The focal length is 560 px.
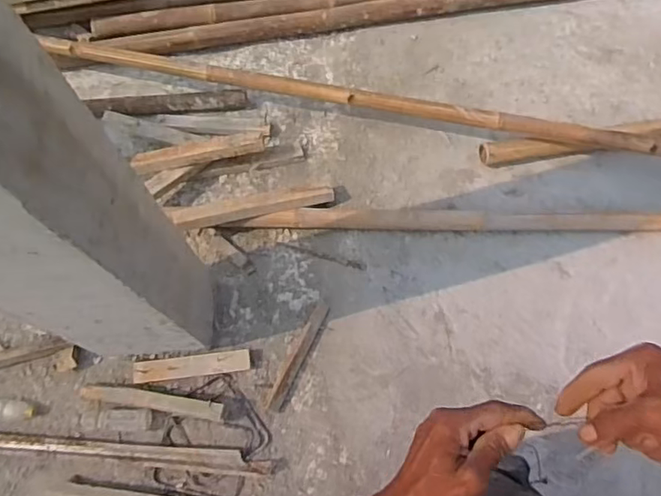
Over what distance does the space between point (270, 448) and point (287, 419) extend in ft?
0.284

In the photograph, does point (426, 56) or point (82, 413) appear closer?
point (82, 413)

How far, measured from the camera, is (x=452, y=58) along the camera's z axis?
190.8 centimetres

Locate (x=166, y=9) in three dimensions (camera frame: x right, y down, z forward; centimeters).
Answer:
(-56.7, -82.3, 193.6)

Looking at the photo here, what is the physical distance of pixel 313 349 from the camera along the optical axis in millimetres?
1571

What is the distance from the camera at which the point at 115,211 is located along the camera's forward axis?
2.970ft

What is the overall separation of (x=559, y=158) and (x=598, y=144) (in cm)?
11.8

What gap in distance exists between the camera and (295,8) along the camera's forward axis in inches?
76.09

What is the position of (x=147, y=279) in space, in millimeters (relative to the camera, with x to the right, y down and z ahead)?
(-341, 59, 1050)

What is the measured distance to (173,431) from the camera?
1.512m

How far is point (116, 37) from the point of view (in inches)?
75.44

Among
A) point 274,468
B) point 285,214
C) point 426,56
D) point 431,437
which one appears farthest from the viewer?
point 426,56

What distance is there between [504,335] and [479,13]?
1.116m

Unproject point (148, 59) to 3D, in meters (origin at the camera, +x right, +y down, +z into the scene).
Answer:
(-0.571, -0.592, 1.767)

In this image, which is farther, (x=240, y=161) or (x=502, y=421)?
(x=240, y=161)

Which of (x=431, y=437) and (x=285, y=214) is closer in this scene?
(x=431, y=437)

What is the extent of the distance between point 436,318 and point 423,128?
619mm

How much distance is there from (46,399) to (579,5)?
2122 millimetres

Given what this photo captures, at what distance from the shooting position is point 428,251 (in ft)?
5.493

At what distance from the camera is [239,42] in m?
1.936

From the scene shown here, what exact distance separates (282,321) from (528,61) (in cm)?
121.3

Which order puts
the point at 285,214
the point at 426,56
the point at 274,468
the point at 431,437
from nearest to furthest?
the point at 431,437 < the point at 274,468 < the point at 285,214 < the point at 426,56

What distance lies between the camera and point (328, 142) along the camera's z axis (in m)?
1.821
